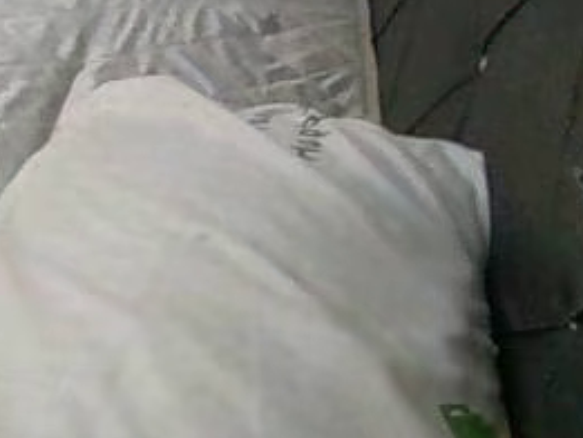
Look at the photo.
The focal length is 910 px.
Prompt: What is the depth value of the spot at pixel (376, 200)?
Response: Approx. 54.1 centimetres

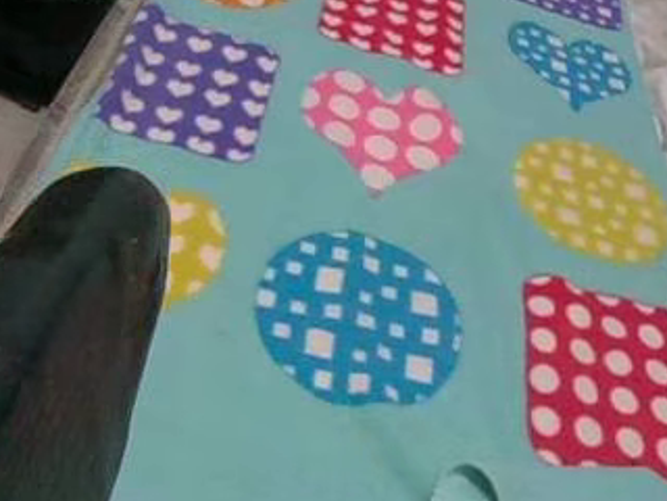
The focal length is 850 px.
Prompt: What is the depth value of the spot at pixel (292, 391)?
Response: Approx. 47.7 centimetres

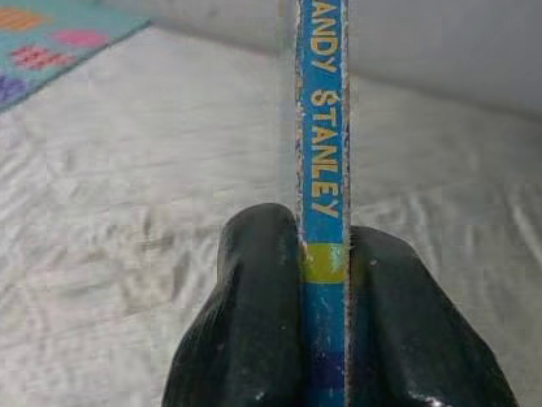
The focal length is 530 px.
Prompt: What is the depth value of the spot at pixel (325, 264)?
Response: Approx. 7.5 centimetres

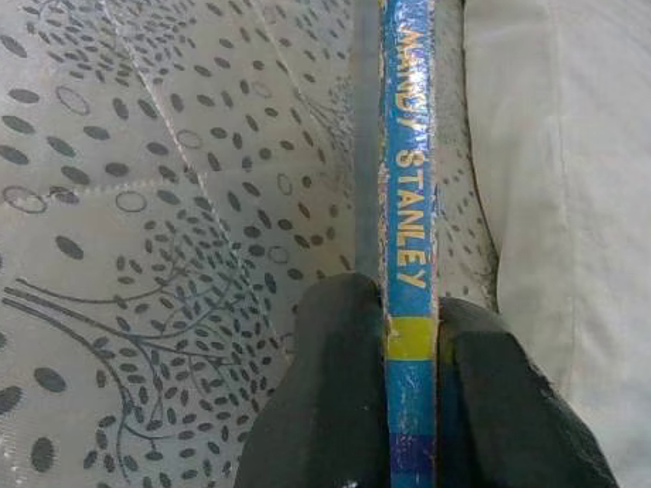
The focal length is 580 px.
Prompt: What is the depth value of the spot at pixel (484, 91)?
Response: Approx. 45.2 centimetres

